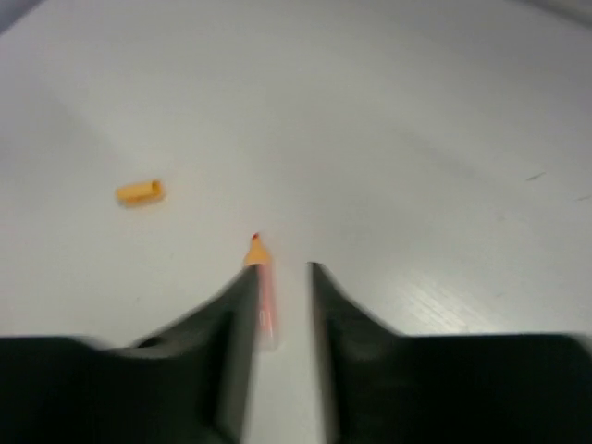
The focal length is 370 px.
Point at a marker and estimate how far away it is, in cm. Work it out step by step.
Pixel: (257, 256)
Endpoints: (255, 233), (265, 348)
Span in the image = √((265 − 255)² + (348 − 233)²) = 115 px
True span ≈ 10.3 cm
Depth = focal length × true span / span in the image = 370 × 10.3 / 115 = 33.1 cm
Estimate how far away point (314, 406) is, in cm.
28.9
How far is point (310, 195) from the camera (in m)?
0.355
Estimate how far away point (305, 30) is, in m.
0.431
